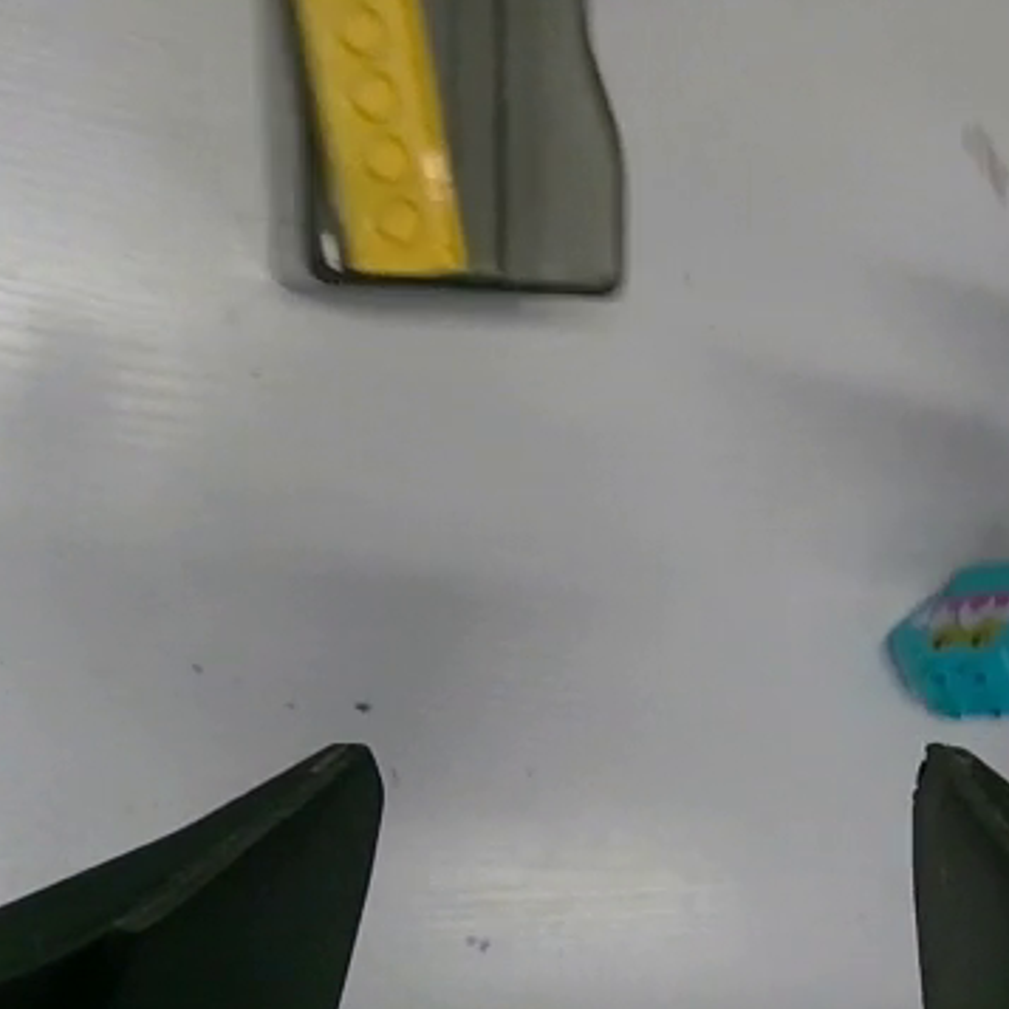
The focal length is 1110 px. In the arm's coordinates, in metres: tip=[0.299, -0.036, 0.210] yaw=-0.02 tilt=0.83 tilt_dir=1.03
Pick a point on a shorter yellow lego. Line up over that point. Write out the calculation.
Shorter yellow lego: at (363, 32)
Going straight down, the gripper lands at: (309, 590)
Offset right in the image ≈ 0.015 m
Offset up in the image ≈ 0.146 m
Image right, in the arm's axes = (cos(yaw), sin(yaw)) = (cos(-0.02), sin(-0.02)) = (1.000, -0.020)
Image up, in the arm's axes = (-sin(yaw), cos(yaw)) = (0.020, 1.000)
Move = offset right * image right + offset up * image up = 0.015 * (1.000, -0.020) + 0.146 * (0.020, 1.000) = (0.018, 0.146) m
Goal = tip + move = (0.299, -0.036) + (0.018, 0.146) = (0.317, 0.110) m
Distance to move = sqrt(0.018^2 + 0.146^2) = 0.147 m
Lined up already (within 0.02 m)? 0.147 >= 0.02, so no
